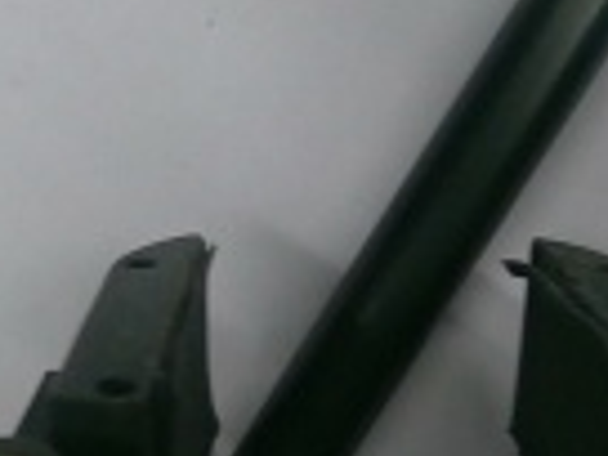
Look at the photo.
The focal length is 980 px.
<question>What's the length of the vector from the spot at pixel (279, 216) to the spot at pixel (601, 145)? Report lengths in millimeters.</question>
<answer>38 millimetres</answer>
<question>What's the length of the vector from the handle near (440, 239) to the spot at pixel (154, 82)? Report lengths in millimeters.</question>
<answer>39 millimetres</answer>
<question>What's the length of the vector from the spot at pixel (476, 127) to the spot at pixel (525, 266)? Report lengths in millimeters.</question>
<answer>19 millimetres</answer>
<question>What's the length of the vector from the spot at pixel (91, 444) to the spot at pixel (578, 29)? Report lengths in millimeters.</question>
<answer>69 millimetres</answer>
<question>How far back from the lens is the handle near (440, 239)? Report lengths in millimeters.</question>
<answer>105 millimetres</answer>
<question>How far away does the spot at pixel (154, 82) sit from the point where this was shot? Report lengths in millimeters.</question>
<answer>116 millimetres</answer>
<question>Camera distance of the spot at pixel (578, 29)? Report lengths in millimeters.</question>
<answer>106 millimetres</answer>
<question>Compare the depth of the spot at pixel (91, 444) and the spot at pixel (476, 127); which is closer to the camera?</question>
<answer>the spot at pixel (91, 444)</answer>
